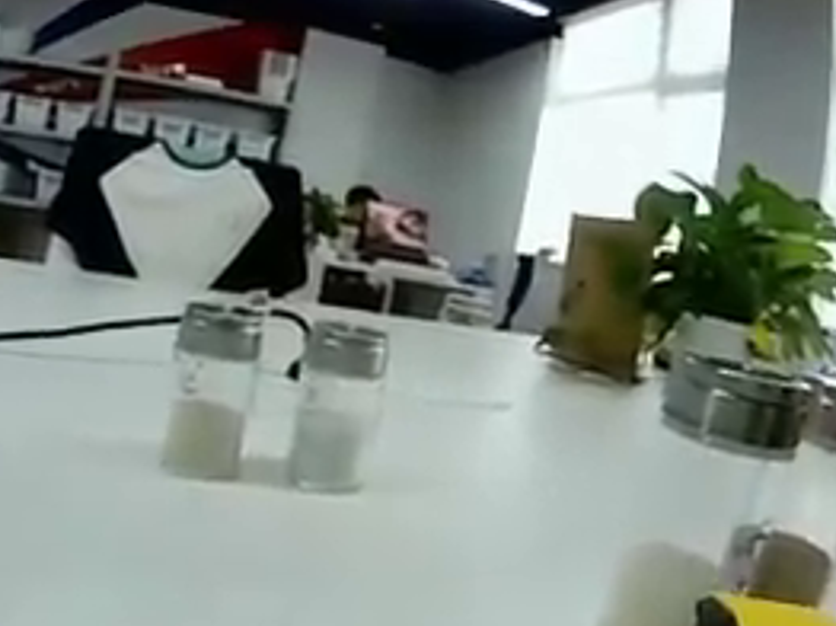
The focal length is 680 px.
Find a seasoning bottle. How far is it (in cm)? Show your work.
Pixel: (346, 352)
Edges: (301, 403), (377, 413)
Size in pixels = sqrt((377 - 301)^2 + (413 - 403)^2) = 77 px
Physical size ≈ 4.1 cm
Distance from the camera = focal length * physical size / size in pixels = 680 * 4.1 / 77 = 36.2 cm
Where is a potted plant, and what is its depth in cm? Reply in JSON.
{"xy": [745, 273], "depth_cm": 82.8}
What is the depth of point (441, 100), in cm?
535.0
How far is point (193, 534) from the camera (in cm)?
28.1
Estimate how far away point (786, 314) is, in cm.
82.5
